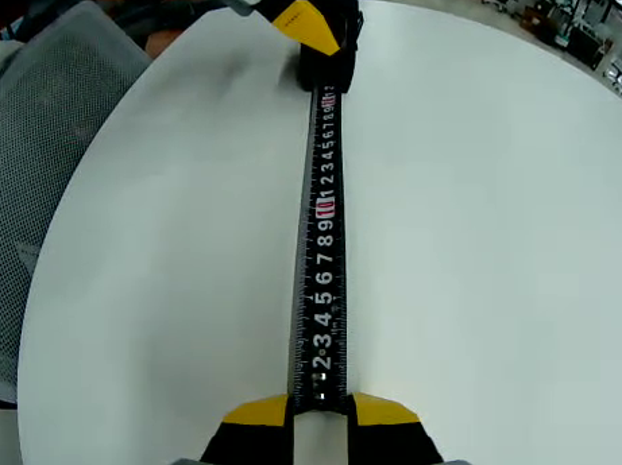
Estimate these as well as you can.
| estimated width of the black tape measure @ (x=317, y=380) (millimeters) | 23 |
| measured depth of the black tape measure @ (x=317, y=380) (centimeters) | 11.2 |
